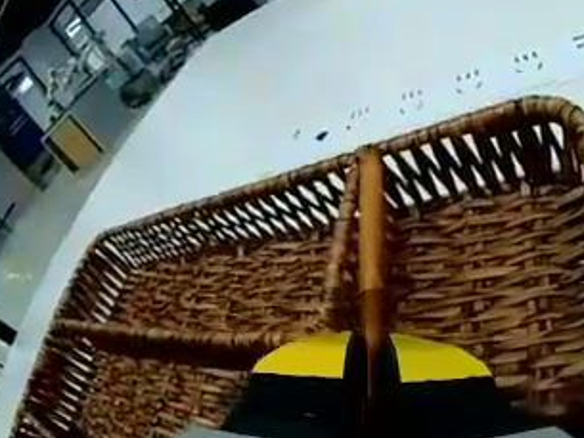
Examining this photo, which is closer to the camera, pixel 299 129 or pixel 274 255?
pixel 274 255

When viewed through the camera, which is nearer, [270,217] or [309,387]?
[309,387]

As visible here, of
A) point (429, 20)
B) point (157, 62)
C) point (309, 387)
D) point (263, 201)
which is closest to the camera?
point (309, 387)

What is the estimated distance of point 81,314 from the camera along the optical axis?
29.1 centimetres

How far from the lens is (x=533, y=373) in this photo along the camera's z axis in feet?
0.370

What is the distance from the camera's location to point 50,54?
16.252 feet

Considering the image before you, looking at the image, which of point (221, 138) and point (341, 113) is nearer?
point (341, 113)

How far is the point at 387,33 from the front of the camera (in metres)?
0.377

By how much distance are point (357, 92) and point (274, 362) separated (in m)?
0.286

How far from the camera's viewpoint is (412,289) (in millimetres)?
165

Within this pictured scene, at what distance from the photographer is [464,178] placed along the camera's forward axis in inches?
6.72

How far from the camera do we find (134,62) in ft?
15.196

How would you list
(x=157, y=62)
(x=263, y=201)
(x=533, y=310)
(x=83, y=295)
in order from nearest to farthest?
(x=533, y=310), (x=263, y=201), (x=83, y=295), (x=157, y=62)

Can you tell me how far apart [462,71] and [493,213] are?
0.154 m

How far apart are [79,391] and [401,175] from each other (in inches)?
11.39

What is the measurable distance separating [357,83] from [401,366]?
303mm

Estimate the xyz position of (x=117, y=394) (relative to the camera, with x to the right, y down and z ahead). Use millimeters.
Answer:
(-125, 124, 245)

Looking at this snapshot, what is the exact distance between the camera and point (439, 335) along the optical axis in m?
0.145

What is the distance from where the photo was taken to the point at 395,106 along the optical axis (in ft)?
0.951

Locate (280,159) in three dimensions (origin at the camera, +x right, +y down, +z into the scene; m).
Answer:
(-0.010, -0.050, 0.339)

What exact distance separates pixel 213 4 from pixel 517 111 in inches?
164.25

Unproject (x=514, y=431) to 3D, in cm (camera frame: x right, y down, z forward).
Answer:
(4.1, 4.4, 6.3)

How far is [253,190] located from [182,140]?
0.333 metres
